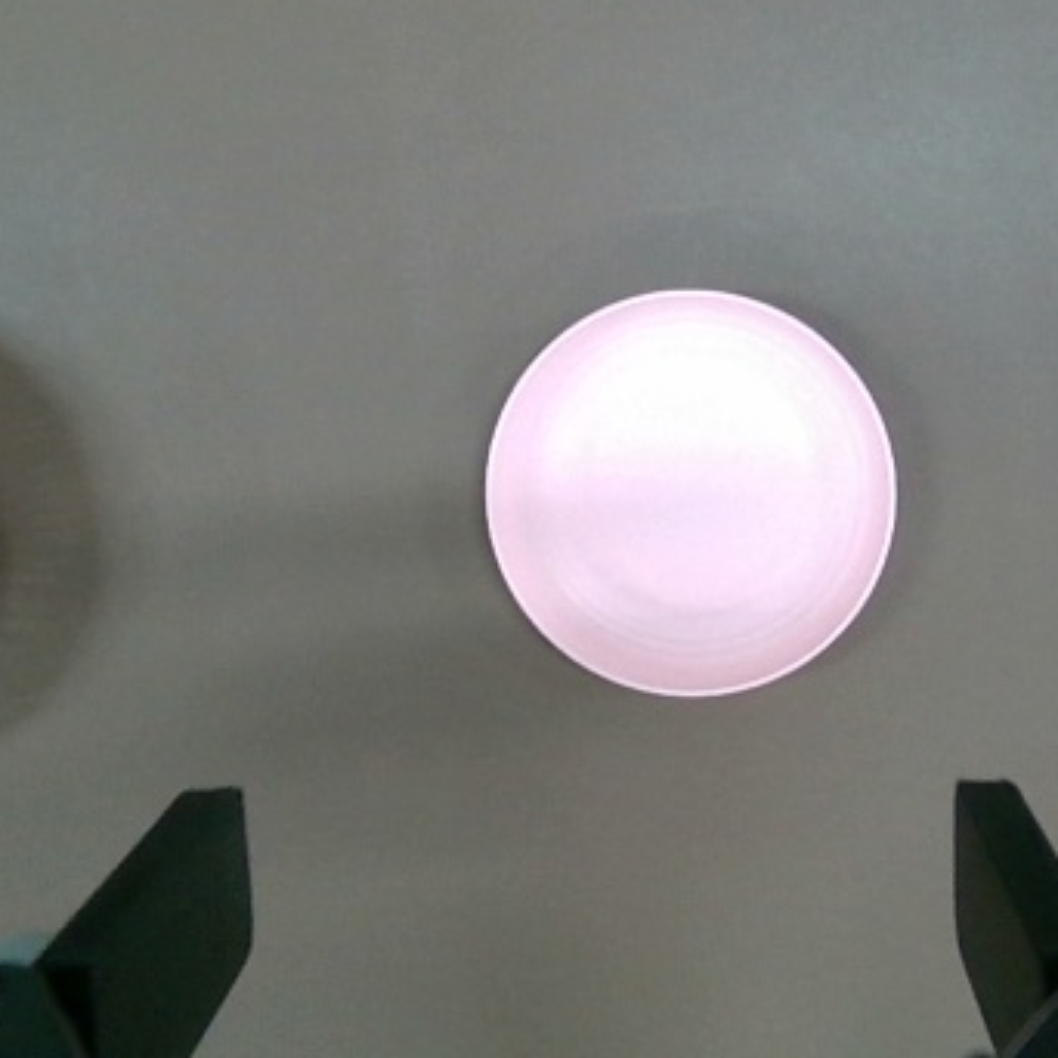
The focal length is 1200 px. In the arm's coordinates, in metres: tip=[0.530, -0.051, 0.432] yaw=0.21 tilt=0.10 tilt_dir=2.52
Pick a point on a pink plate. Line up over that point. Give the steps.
Pink plate: pixel (691, 459)
Where the gripper would land: (708, 451)
Offset right in the image: about -0.008 m
Offset up in the image: about -0.004 m
Image right, in the arm's axes = (cos(yaw), sin(yaw)) = (cos(0.21), sin(0.21)) = (0.978, 0.208)
Image up, in the arm's axes = (-sin(yaw), cos(yaw)) = (-0.208, 0.978)
Move = offset right * image right + offset up * image up = -0.008 * (0.978, 0.208) + (-0.004) * (-0.208, 0.978) = (-0.007, -0.006) m
Goal = tip + move = (0.530, -0.051) + (-0.007, -0.006) = (0.523, -0.057) m
Length of the move = sqrt((-0.007)^2 + (-0.006)^2) = 0.009 m
Lined up to begin with (within 0.02 m)? 0.009 < 0.02, so yes
